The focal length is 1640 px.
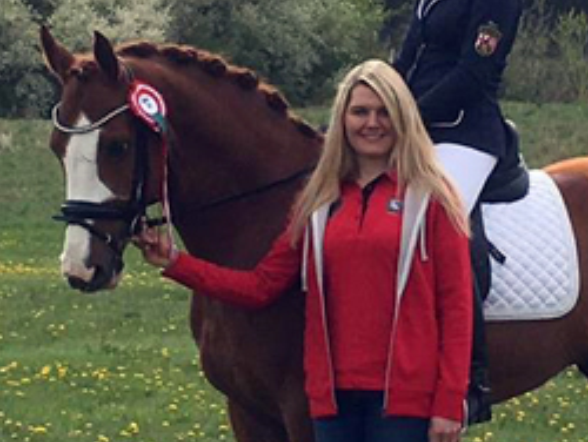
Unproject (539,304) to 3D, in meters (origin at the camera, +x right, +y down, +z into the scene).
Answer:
(1.11, 0.38, 7.37)

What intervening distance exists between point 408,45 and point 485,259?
1032mm

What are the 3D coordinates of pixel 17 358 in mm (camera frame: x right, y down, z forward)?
(-3240, 1619, 19475)

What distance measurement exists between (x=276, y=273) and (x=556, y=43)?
52.6 meters

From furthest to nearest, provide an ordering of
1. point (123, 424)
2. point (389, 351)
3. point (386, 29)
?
1. point (386, 29)
2. point (123, 424)
3. point (389, 351)

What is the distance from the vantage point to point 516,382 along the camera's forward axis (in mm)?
7586

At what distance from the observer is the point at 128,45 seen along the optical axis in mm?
7146

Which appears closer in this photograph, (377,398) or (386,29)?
(377,398)

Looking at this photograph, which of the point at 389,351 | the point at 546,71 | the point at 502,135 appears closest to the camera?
the point at 389,351

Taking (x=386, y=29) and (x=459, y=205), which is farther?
(x=386, y=29)

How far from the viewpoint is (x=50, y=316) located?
23614mm

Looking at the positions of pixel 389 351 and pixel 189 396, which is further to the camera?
pixel 189 396

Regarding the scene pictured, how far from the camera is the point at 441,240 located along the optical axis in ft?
20.7

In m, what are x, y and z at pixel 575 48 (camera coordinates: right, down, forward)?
(9.51, -5.86, 55.20)

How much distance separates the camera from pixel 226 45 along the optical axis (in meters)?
58.0

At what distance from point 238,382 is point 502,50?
5.98 ft

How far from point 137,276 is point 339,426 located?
2279 cm

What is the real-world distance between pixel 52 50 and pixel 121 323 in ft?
54.6

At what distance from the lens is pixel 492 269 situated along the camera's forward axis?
733cm

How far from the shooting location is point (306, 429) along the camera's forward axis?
268 inches

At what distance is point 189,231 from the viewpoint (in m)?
7.20

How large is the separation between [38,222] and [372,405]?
32074 millimetres

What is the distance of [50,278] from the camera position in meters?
28.3
